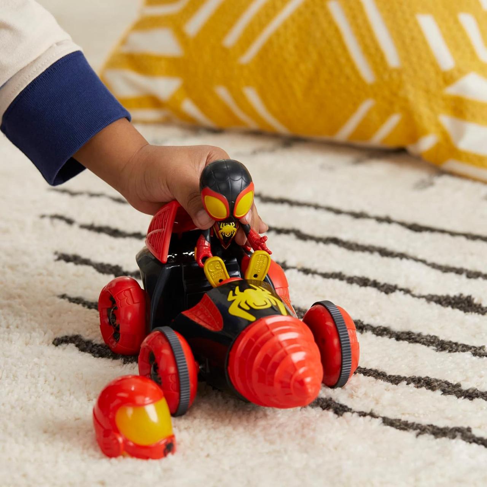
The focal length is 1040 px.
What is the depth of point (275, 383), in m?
0.57
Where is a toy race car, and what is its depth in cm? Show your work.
Location: (223, 316)
Edges: (118, 277), (346, 381)
Span in the image = √((346 − 118)² + (381 − 277)²) = 251 px
True span ≈ 15.1 cm
Distance from the camera = focal length × true span ÷ span in the image = 1040 × 15.1 ÷ 251 = 62.6 cm
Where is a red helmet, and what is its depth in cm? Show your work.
Location: (133, 419)
Edges: (109, 383), (159, 457)
Span in the image = √((159 − 109)² + (457 − 383)²) = 89 px
True span ≈ 4.9 cm
Distance from the camera = focal length × true span ÷ span in the image = 1040 × 4.9 ÷ 89 = 57.3 cm
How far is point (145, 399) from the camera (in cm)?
57.4
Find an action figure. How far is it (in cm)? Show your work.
Location: (227, 209)
Edges: (226, 159), (229, 252)
Span in the image = √((229 − 226)² + (252 − 159)²) = 93 px
True span ≈ 5.7 cm
Distance from the camera = focal length × true span ÷ span in the image = 1040 × 5.7 ÷ 93 = 63.7 cm
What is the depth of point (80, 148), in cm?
73.3
